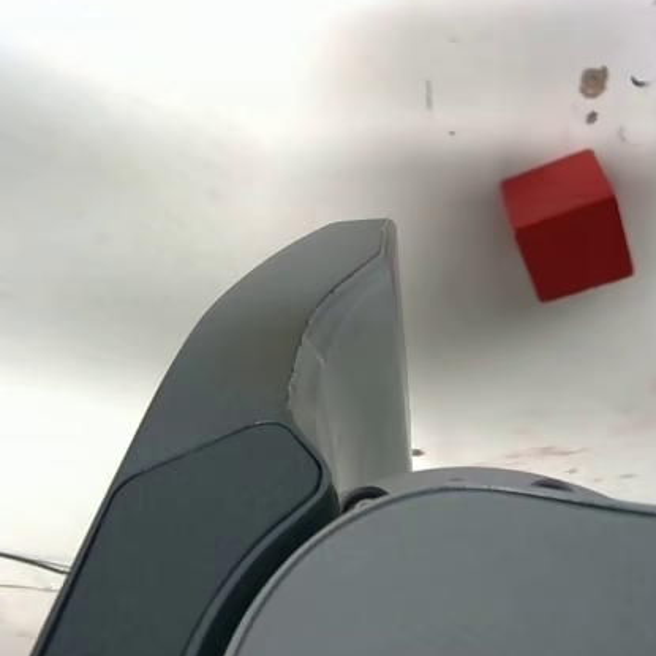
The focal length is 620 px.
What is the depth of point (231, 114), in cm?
24.9
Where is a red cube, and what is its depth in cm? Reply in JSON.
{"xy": [561, 203], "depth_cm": 23.3}
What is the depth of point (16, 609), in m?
0.509
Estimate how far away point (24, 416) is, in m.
0.364
